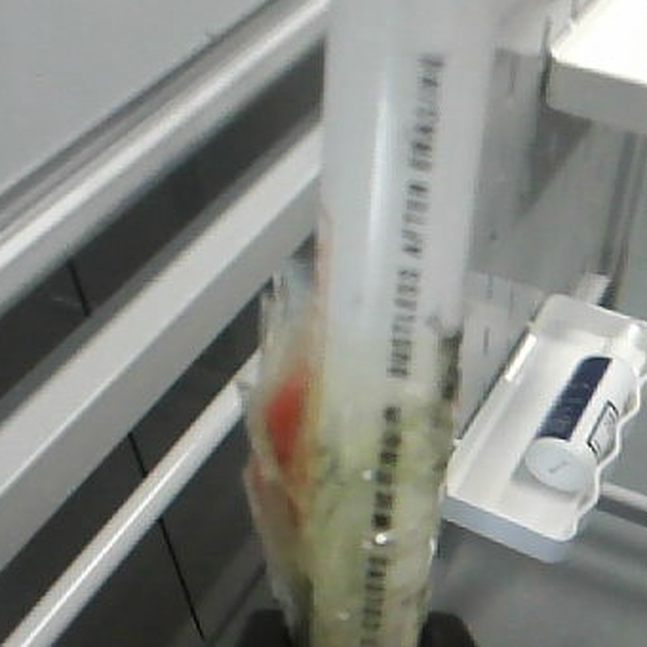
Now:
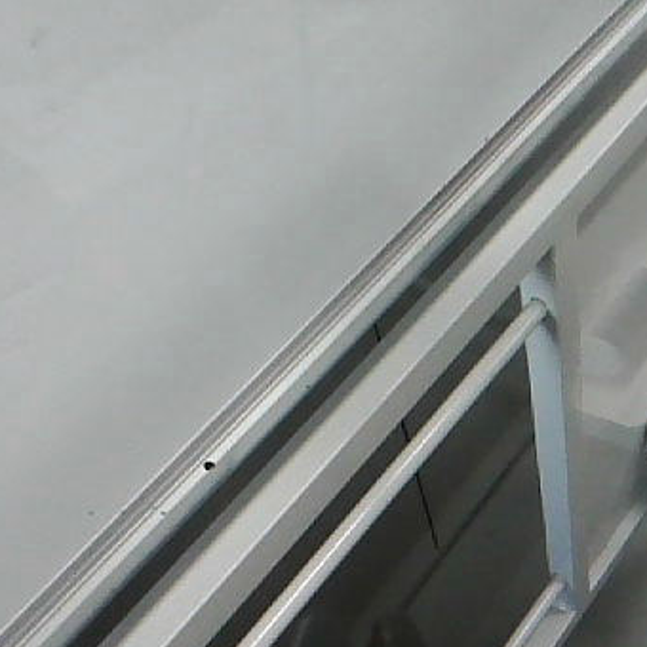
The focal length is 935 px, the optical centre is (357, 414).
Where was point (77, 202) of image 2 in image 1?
out of view
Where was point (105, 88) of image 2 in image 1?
out of view
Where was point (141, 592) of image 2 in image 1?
out of view
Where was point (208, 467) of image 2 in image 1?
out of view
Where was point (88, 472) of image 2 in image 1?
out of view
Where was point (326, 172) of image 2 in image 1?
out of view
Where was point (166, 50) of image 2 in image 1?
out of view
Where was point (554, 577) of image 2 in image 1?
out of view
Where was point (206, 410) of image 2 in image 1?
out of view
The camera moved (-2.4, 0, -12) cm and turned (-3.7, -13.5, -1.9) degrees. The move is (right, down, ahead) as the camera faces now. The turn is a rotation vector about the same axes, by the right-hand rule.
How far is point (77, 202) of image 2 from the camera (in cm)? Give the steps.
In image 1: out of view, so can't triangulate
Depth by eye ≈ 20.9 cm
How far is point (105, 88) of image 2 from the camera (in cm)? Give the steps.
In image 1: out of view, so can't triangulate
Depth by eye ≈ 20.4 cm
